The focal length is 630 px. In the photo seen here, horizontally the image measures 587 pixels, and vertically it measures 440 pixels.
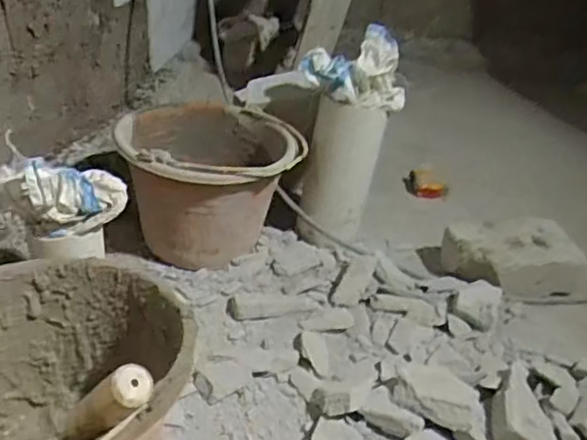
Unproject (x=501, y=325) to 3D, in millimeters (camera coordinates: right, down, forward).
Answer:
(316, 160, 953)

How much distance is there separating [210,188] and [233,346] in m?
0.23

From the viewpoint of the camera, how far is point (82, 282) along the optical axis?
68.4cm

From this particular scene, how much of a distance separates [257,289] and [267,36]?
112.4 cm

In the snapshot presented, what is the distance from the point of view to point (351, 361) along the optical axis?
0.85 metres

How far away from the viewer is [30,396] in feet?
2.34

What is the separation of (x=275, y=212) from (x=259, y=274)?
0.515 ft

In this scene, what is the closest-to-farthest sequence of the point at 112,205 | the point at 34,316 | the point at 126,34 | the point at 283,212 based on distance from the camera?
the point at 34,316 < the point at 112,205 < the point at 283,212 < the point at 126,34

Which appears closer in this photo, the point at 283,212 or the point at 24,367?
the point at 24,367

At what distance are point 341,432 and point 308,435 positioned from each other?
0.128 feet

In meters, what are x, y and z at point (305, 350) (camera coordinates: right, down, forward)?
(0.016, 0.180, 0.866)

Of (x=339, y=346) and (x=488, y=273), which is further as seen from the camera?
(x=488, y=273)

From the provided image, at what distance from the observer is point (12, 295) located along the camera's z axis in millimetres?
662

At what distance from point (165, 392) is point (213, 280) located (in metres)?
0.48

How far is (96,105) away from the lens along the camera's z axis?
1376 millimetres

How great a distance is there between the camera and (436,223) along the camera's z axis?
1.26 meters

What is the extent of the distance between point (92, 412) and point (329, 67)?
699 millimetres

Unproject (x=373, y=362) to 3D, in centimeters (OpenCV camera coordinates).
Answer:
(10.8, 19.3, 85.0)

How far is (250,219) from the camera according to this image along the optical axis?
100.8 cm

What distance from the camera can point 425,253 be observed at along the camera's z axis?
3.732 feet

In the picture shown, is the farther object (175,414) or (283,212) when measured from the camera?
(283,212)

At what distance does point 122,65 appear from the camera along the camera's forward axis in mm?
1496

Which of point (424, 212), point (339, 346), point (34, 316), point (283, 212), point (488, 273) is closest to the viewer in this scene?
point (34, 316)
